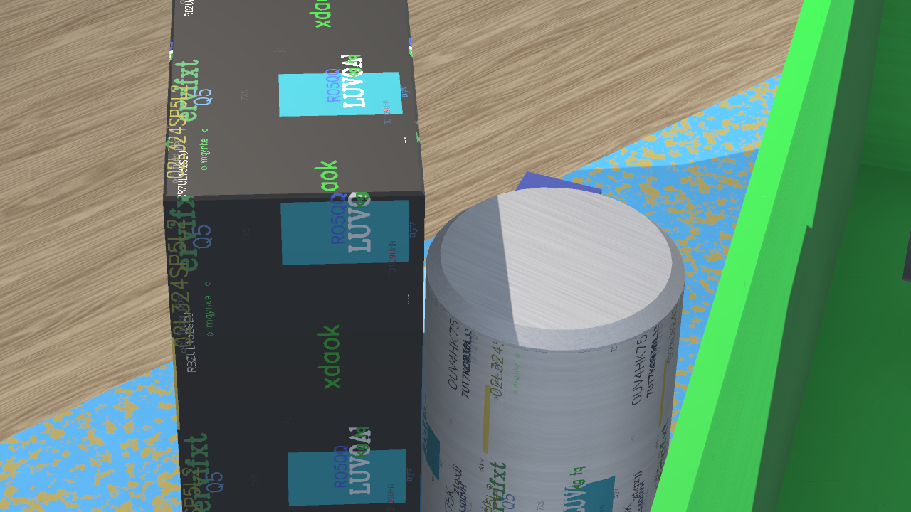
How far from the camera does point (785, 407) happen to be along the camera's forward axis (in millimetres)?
740

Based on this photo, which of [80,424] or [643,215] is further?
[80,424]

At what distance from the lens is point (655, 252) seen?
71.8cm

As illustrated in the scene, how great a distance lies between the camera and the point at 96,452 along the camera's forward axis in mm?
808

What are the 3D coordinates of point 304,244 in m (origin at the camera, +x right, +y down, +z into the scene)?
(-0.035, -0.003, 0.580)

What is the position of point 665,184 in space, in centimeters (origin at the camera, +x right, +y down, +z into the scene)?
(7.7, -2.6, 93.0)

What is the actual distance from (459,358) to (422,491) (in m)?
0.07

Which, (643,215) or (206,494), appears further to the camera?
(643,215)

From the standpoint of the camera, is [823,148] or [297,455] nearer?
[297,455]

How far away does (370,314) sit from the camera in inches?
23.40

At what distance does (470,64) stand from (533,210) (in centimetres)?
147.1

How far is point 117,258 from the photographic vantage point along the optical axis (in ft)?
6.46

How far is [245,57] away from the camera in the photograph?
616 millimetres

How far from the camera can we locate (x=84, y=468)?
0.80 meters

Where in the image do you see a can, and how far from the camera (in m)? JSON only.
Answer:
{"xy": [549, 355], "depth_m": 0.690}

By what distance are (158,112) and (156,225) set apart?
0.517 feet

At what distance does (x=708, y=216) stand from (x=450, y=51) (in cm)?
130.9

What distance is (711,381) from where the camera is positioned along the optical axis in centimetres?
50.5
